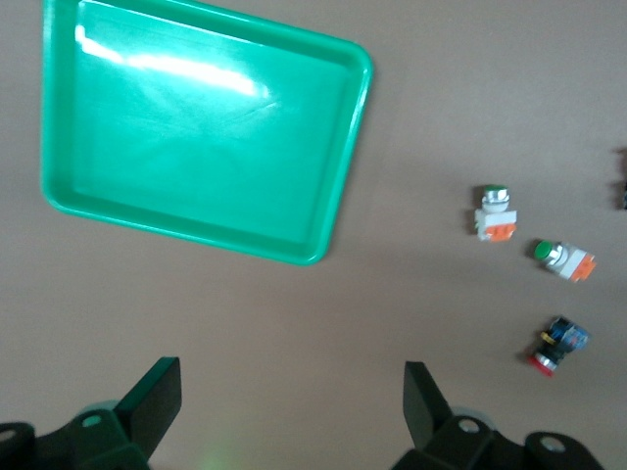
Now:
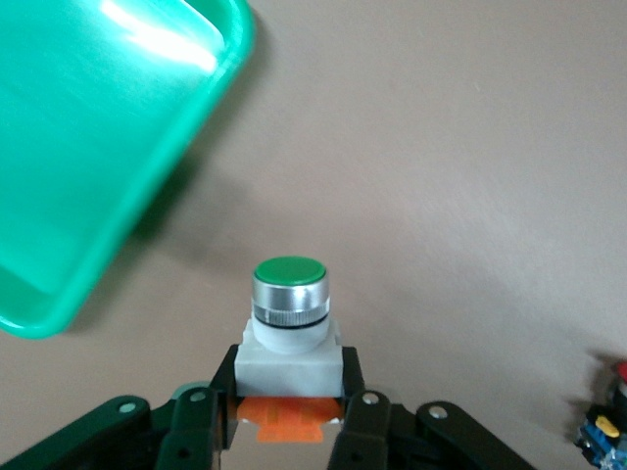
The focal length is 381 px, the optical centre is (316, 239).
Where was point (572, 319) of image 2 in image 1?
[593, 134]
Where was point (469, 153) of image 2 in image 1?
[498, 69]
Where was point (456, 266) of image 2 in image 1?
[513, 134]
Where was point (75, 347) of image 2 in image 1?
[325, 266]
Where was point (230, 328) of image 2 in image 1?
[403, 221]
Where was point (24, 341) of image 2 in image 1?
[299, 274]
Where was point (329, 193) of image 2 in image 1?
[430, 125]
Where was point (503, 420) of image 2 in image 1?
[575, 210]
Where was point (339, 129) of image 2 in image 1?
[423, 89]
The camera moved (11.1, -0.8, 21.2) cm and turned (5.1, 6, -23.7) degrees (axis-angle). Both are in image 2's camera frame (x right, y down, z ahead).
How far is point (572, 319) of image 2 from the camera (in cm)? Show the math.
In image 1: (593, 134)
Lens distortion: small
Corrected for the turn = (593, 134) rotated by (-5.1, -6, 23.7) degrees = (546, 277)
Shift in y = 277 - 319 = -42 px
Pixels from centre = 277 - 239 = 38 px
Depth = (focal length * move down - pixels from centre * move ahead) / shift = (381 * (-0.8) - 38 * 21.2) / (-42) = (-304.8 - 805.6) / (-42) = -1110.4 / (-42) = 26.4 cm
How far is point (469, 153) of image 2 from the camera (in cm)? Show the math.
In image 1: (498, 69)
Lens distortion: small
Corrected for the turn = (498, 69) rotated by (-5.1, -6, 23.7) degrees = (490, 187)
Shift in y = 187 - 153 = 34 px
Pixels from centre = 187 - 239 = -52 px
Depth = (focal length * move down - pixels from centre * move ahead) / shift = (381 * (-0.8) - (-52) * 21.2) / 34 = (-304.8 - (-1102.4)) / 34 = 797.6 / 34 = 23.5 cm
